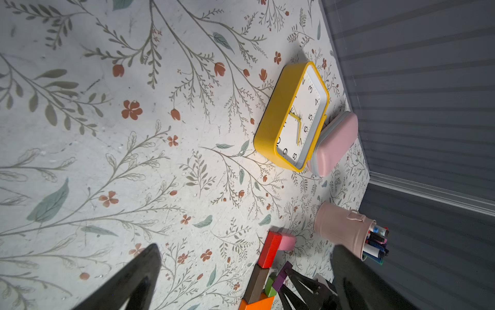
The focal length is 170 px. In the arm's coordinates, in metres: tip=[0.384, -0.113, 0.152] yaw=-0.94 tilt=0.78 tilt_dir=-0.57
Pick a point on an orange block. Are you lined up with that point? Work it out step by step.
Orange block: pixel (267, 299)
Going straight down, the gripper lands at: (165, 184)
Gap right in the picture ≈ 0.161 m
Gap up in the picture ≈ -0.263 m
Picture right, in the arm's axes = (cos(yaw), sin(yaw)) = (cos(-0.94), sin(-0.94)) = (0.590, -0.808)
Picture up, in the arm's axes = (-sin(yaw), cos(yaw)) = (0.808, 0.590)
Move = gap right * picture right + gap up * picture up = 0.161 * (0.590, -0.808) + (-0.263) * (0.808, 0.590) = (-0.118, -0.285) m
Goal = tip + move = (0.384, -0.113) + (-0.118, -0.285) = (0.266, -0.398) m
Distance to move = sqrt((-0.118)^2 + (-0.285)^2) = 0.308 m
Lined up (within 0.02 m)? 0.308 >= 0.02, so no
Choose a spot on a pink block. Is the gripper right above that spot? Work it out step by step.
Pink block: pixel (287, 243)
Going straight down, the gripper lands at: (165, 184)
Gap right in the picture ≈ 0.216 m
Gap up in the picture ≈ -0.172 m
Picture right, in the arm's axes = (cos(yaw), sin(yaw)) = (cos(-0.94), sin(-0.94)) = (0.590, -0.808)
Picture up, in the arm's axes = (-sin(yaw), cos(yaw)) = (0.808, 0.590)
Move = gap right * picture right + gap up * picture up = 0.216 * (0.590, -0.808) + (-0.172) * (0.808, 0.590) = (-0.012, -0.276) m
Goal = tip + move = (0.384, -0.113) + (-0.012, -0.276) = (0.372, -0.389) m
Distance to move = sqrt((-0.012)^2 + (-0.276)^2) = 0.276 m
Lined up (within 0.02 m)? 0.276 >= 0.02, so no
